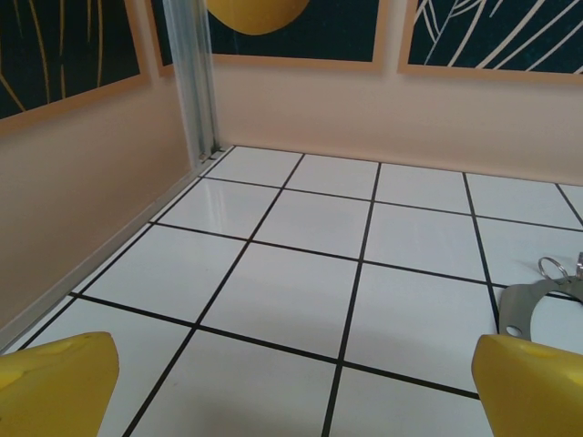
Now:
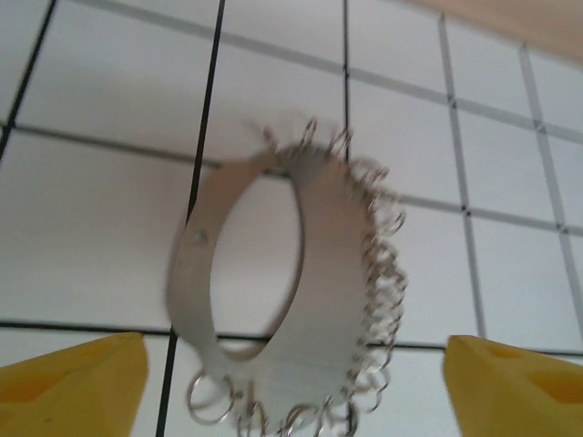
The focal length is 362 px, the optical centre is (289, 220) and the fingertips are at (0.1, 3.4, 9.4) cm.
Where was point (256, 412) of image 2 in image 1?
out of view
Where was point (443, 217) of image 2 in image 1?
out of view
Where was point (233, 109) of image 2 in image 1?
[504, 253]
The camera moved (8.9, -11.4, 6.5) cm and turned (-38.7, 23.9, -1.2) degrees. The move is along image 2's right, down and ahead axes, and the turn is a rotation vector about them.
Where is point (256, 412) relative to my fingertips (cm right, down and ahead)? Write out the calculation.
In image 1: out of view, so can't triangulate
Depth by eye ≈ 18.6 cm
Right of the camera = (x - centre x) × depth / focal length = (256 - 289) × 18.6 / 362 = -1.7 cm
Down from the camera = (y - centre y) × depth / focal length = (412 - 220) × 18.6 / 362 = 9.9 cm
Offset = (right, down, depth) - fingertips = (-1.7, 9.9, 18.6) - (0.1, 3.4, 9.4) = (-1.8, 6.5, 9.2) cm
Between the fingers? no
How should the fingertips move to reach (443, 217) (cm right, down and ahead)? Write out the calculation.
In image 1: out of view, so can't triangulate
Depth by eye ≈ 26.5 cm
Right of the camera = (x - centre x) × depth / focal length = (443 - 289) × 26.5 / 362 = 11.3 cm
Down from the camera = (y - centre y) × depth / focal length = (217 - 220) × 26.5 / 362 = -0.2 cm
Offset = (right, down, depth) - fingertips = (11.3, -0.2, 26.5) - (0.1, 3.4, 9.4) = (11.2, -3.6, 17.1) cm
Between the fingers? no
